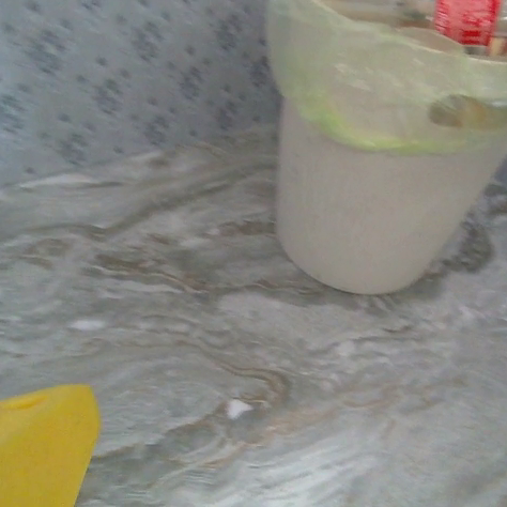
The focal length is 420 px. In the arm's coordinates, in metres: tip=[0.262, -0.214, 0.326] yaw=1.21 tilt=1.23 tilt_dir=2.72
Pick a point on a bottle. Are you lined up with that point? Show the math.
Bottle: at (484, 22)
Going straight down, the gripper lands: below the picture
Error right in the picture ~ 0.140 m
Error up in the picture ~ 0.309 m
Picture right, in the arm's axes = (cos(yaw), sin(yaw)) = (cos(1.21), sin(1.21)) = (0.353, 0.936)
Picture up, in the arm's axes = (-sin(yaw), cos(yaw)) = (-0.936, 0.353)
Move = error right * picture right + error up * picture up = 0.140 * (0.353, 0.936) + 0.309 * (-0.936, 0.353) = (-0.240, 0.240) m
New position = tip + move = (0.262, -0.214) + (-0.240, 0.240) = (0.022, 0.026) m
Distance to move = sqrt((-0.240)**2 + 0.240**2) = 0.339 m
Lined up (within 0.02 m)? 0.339 >= 0.02, so no
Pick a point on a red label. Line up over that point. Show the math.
Red label: at (464, 15)
Going straight down, the gripper lands: below the picture
Error right in the picture ~ 0.126 m
Error up in the picture ~ 0.315 m
Picture right, in the arm's axes = (cos(yaw), sin(yaw)) = (cos(1.21), sin(1.21)) = (0.353, 0.936)
Picture up, in the arm's axes = (-sin(yaw), cos(yaw)) = (-0.936, 0.353)
Move = error right * picture right + error up * picture up = 0.126 * (0.353, 0.936) + 0.315 * (-0.936, 0.353) = (-0.250, 0.229) m
New position = tip + move = (0.262, -0.214) + (-0.250, 0.229) = (0.012, 0.015) m
Distance to move = sqrt((-0.250)**2 + 0.229**2) = 0.339 m
Already lined up (within 0.02 m)? 0.339 >= 0.02, so no
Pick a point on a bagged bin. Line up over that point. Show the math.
Bagged bin: at (400, 124)
Going straight down, the gripper lands: below the picture
Error right in the picture ~ 0.084 m
Error up in the picture ~ 0.253 m
Picture right, in the arm's axes = (cos(yaw), sin(yaw)) = (cos(1.21), sin(1.21)) = (0.353, 0.936)
Picture up, in the arm's axes = (-sin(yaw), cos(yaw)) = (-0.936, 0.353)
Move = error right * picture right + error up * picture up = 0.084 * (0.353, 0.936) + 0.253 * (-0.936, 0.353) = (-0.207, 0.168) m
New position = tip + move = (0.262, -0.214) + (-0.207, 0.168) = (0.055, -0.046) m
Distance to move = sqrt((-0.207)**2 + 0.168**2) = 0.267 m
Already lined up (within 0.02 m)? 0.267 >= 0.02, so no
